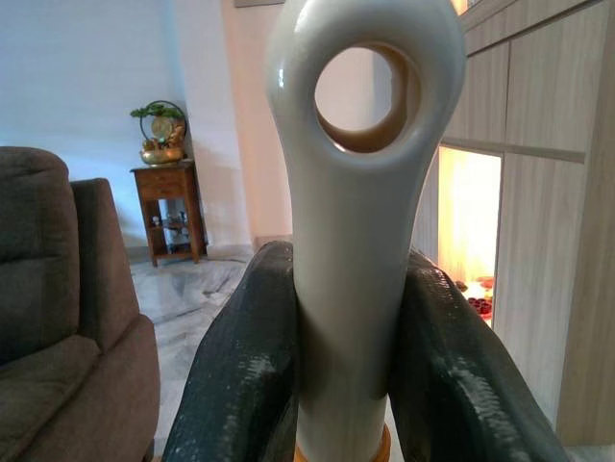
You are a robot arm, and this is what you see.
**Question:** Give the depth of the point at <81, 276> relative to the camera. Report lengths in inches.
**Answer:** 34.1 in

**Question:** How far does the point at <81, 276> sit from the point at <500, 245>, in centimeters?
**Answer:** 124.0 cm

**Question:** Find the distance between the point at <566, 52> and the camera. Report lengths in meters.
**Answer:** 0.893 m

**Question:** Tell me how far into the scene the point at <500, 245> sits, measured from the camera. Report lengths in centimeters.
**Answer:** 132.2 cm

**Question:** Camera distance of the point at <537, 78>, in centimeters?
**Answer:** 102.3 cm

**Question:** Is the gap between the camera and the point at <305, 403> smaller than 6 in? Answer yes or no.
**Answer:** Yes

